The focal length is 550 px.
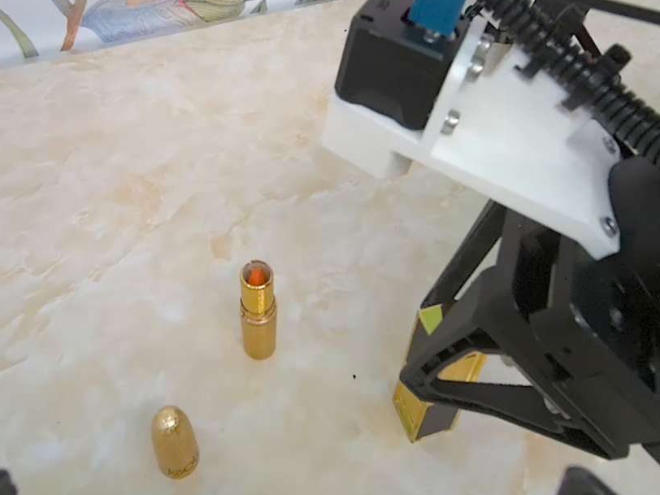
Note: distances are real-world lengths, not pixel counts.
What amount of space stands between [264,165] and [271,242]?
0.071 m

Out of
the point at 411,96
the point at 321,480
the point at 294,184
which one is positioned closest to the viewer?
the point at 411,96

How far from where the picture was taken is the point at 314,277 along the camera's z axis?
1.118ft

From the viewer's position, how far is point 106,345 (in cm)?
30.1

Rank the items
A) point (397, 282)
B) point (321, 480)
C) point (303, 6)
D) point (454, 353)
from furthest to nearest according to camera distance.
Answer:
point (303, 6) → point (397, 282) → point (321, 480) → point (454, 353)

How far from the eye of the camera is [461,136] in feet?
0.467

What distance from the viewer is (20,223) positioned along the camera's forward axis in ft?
1.143

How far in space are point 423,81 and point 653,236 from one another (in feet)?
0.219

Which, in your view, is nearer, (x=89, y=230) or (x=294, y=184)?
(x=89, y=230)

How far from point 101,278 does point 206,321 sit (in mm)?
72

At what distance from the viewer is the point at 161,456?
0.816 ft

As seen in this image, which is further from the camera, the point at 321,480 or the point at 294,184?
the point at 294,184

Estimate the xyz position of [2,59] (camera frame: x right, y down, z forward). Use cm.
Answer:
(-31.5, -16.9, 48.9)

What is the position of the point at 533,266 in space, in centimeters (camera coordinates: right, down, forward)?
(5.7, 0.4, 16.1)

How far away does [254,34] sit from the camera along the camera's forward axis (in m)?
0.515

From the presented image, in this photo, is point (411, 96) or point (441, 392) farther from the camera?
point (441, 392)

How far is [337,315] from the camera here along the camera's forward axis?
325 mm

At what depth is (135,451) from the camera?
0.267 metres

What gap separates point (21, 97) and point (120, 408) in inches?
11.26

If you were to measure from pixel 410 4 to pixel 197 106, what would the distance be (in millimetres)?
325

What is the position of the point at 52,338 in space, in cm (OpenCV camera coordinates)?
(-15.6, 4.7, 30.0)

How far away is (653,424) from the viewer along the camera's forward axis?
14.5 centimetres

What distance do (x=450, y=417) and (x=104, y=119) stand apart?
0.326 meters
